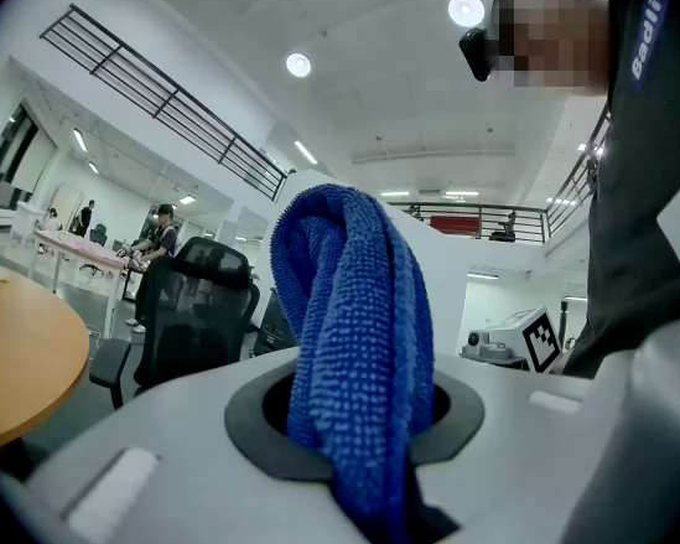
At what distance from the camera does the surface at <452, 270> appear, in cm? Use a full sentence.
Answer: From the viewpoint of this photo, the surface at <452, 270> is 207.6 centimeters away.
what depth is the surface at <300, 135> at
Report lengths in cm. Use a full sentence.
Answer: Measured from the camera, the surface at <300, 135> is 424.5 centimeters away.
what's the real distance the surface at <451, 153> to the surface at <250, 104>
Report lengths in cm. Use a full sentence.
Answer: distance from the surface at <451, 153> to the surface at <250, 104> is roughly 567.7 centimeters
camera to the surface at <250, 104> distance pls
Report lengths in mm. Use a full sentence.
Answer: The distance between the lens and the surface at <250, 104> is 3096 millimeters.
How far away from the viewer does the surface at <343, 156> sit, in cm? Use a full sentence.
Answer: The camera is separated from the surface at <343, 156> by 592.5 centimeters.
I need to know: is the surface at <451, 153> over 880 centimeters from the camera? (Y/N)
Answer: N
